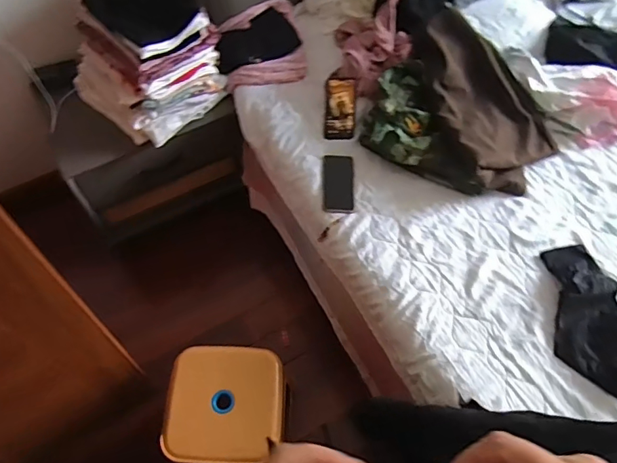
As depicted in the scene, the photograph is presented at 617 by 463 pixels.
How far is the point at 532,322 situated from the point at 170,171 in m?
1.05

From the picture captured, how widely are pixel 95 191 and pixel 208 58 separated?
0.48 metres

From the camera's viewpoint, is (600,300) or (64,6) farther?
(64,6)

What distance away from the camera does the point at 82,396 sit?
104.9 cm

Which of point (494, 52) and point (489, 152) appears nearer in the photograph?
point (489, 152)

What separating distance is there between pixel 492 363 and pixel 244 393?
20.13 inches

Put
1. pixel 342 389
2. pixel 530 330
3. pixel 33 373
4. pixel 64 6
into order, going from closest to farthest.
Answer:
pixel 33 373 → pixel 530 330 → pixel 64 6 → pixel 342 389

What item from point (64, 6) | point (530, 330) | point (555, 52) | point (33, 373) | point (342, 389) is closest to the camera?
point (33, 373)

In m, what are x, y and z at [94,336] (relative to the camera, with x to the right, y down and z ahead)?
(-0.405, 0.198, 0.863)

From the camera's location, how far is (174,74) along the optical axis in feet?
3.82

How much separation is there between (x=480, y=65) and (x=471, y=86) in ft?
0.21

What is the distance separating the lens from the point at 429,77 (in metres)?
1.20

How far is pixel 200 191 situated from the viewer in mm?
1649

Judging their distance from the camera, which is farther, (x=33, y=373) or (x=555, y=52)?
(x=555, y=52)

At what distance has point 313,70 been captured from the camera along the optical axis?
130.5 centimetres

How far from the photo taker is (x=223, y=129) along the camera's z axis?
4.837ft

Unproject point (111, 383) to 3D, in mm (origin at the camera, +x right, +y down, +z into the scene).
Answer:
(-473, 365, 1096)

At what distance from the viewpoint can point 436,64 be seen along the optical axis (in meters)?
1.20

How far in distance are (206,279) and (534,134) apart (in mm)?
1136

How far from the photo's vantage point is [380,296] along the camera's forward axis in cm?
101.5

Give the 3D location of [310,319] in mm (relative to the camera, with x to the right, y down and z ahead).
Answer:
(5, 330, 1773)

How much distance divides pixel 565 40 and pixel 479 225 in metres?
0.66

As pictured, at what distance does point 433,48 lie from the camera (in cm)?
120.8
